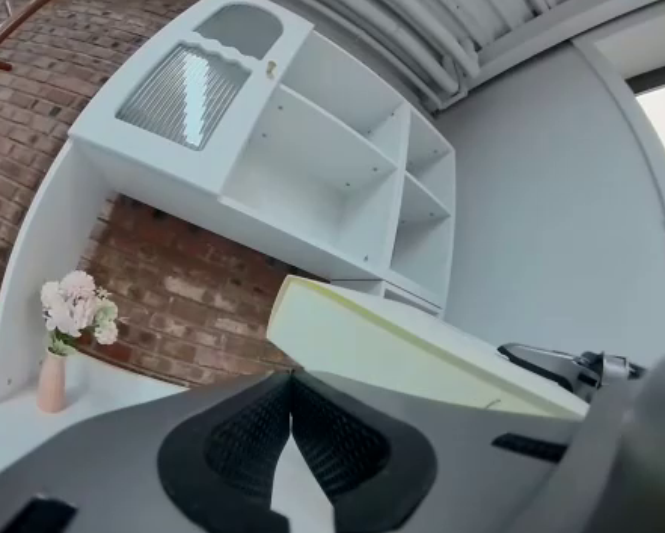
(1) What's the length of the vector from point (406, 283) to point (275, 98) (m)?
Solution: Approximately 0.577 m.
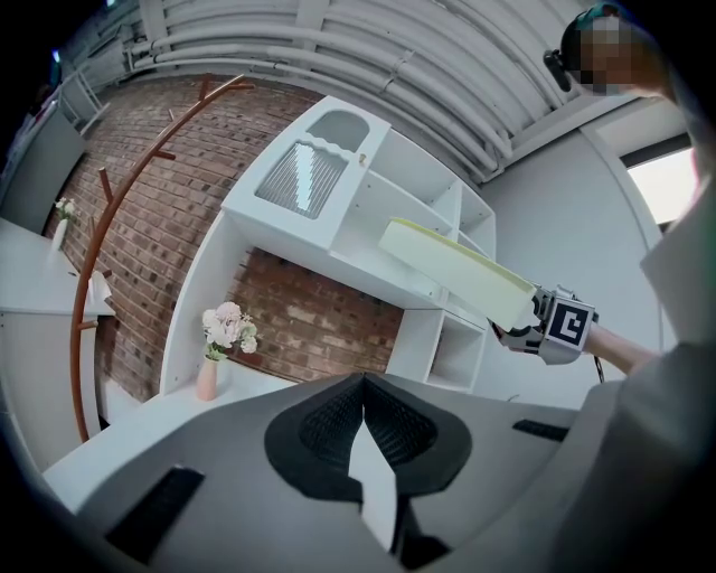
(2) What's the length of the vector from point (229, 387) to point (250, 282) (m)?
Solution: Approximately 0.400 m.
